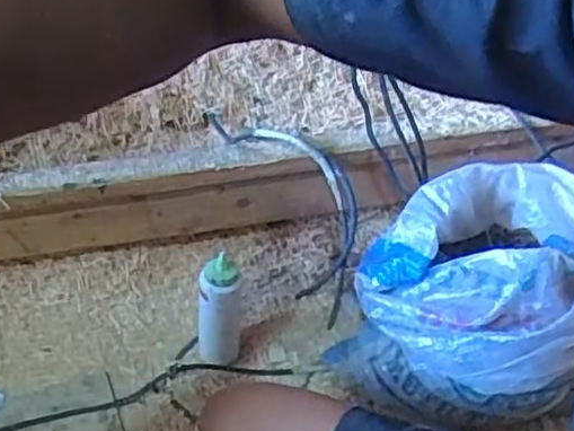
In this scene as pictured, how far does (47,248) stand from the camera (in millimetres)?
939

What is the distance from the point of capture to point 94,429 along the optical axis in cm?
81.4

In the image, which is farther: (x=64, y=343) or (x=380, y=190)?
(x=380, y=190)

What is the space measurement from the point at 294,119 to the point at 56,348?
1.542ft

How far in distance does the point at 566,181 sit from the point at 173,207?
1.587ft

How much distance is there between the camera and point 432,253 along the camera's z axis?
781mm

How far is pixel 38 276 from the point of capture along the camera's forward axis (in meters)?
0.962

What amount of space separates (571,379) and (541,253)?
0.154m

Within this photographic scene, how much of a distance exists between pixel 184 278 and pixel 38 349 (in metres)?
0.229

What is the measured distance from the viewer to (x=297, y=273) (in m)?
1.028

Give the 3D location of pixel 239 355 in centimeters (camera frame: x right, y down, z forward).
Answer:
(-6.4, 18.9, 93.0)

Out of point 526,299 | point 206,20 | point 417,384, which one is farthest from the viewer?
point 417,384

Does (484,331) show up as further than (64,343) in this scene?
No

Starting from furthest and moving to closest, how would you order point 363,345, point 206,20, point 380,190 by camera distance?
point 380,190, point 363,345, point 206,20

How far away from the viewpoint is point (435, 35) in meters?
0.274

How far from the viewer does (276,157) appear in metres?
0.928

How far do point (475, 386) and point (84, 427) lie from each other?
0.451 meters

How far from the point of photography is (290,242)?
105.7cm

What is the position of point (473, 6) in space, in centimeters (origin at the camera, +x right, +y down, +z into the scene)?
(6.8, -7.7, 26.4)

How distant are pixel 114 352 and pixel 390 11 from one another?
740 millimetres

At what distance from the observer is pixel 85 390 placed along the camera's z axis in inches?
33.53

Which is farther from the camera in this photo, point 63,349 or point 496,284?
point 63,349

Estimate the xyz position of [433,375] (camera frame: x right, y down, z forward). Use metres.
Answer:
(0.164, 0.180, 0.800)
